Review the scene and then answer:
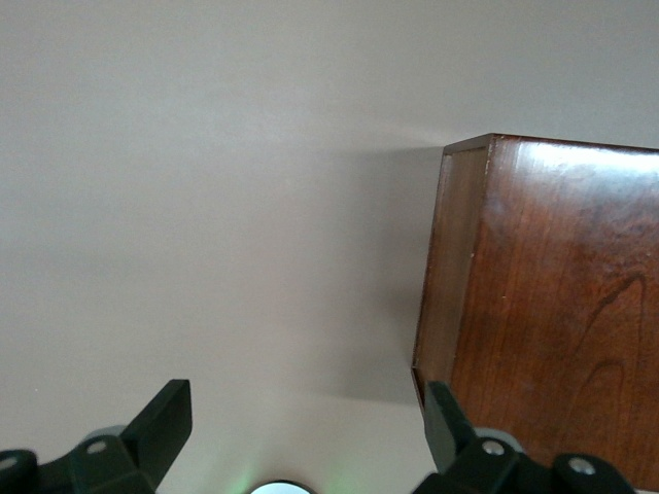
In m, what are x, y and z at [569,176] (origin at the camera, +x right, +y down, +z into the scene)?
(0.217, -0.069, 0.362)

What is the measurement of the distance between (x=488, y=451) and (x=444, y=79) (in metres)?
0.543

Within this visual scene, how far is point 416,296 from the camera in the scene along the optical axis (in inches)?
24.10

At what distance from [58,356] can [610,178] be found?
2.696 ft

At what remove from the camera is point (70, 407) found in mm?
691

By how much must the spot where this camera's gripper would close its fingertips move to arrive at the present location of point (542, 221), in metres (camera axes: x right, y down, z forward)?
(0.206, -0.090, 0.207)

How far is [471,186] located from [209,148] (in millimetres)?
380

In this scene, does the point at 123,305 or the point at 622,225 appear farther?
the point at 123,305

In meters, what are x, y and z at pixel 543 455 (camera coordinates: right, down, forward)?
(0.222, 0.216, 0.418)

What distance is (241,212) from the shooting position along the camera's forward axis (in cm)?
60.5

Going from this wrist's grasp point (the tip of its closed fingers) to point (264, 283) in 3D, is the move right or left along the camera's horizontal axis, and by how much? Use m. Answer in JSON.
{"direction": "left", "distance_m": 0.097}

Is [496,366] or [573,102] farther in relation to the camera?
[573,102]

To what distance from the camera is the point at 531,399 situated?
0.406m

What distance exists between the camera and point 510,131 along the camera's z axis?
1.827 ft

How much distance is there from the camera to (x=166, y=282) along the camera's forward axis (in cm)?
63.5

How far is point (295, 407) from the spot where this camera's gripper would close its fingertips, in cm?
53.9

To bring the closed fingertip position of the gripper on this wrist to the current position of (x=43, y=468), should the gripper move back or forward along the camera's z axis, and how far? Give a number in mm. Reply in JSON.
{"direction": "back", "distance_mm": 61}

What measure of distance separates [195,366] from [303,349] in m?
0.185

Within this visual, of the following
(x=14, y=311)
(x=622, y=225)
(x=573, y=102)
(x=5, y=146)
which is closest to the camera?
(x=622, y=225)

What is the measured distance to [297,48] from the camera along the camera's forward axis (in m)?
0.554

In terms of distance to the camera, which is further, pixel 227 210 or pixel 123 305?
pixel 123 305

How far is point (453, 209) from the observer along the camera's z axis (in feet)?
1.549

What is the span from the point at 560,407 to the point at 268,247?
0.425 meters

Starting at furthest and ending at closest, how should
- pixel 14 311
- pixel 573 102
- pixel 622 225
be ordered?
pixel 14 311
pixel 573 102
pixel 622 225

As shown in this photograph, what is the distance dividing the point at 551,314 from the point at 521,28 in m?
0.390

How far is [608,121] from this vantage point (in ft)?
1.793

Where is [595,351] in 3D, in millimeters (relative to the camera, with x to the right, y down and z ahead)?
(261, 99, 392)
